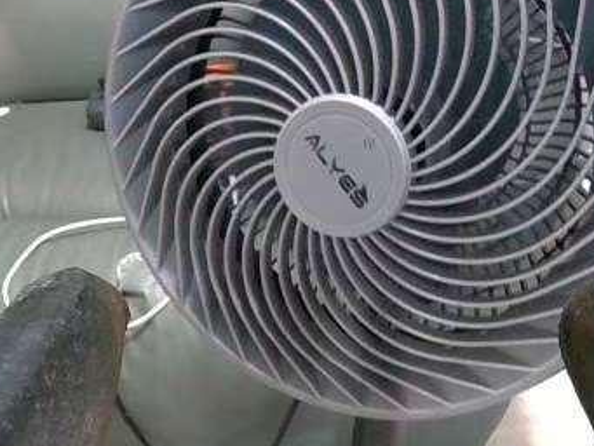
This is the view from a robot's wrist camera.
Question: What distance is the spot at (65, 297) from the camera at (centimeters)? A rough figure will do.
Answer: 9 cm

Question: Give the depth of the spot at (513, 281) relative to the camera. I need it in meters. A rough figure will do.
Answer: 0.27 m

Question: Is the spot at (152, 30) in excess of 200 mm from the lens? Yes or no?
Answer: yes

